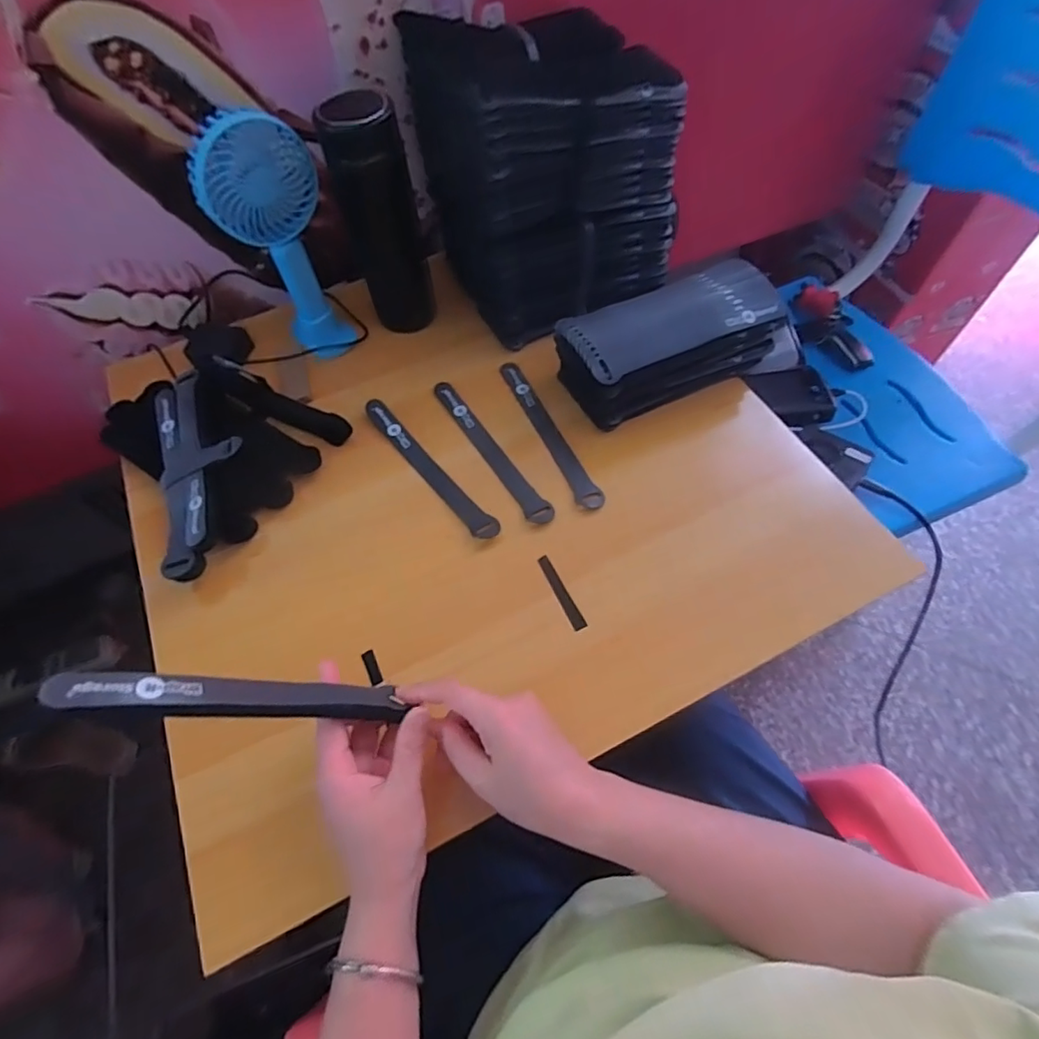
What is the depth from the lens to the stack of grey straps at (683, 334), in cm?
54.1
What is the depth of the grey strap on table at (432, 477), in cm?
52.2
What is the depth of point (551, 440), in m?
0.54
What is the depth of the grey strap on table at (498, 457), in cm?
53.3
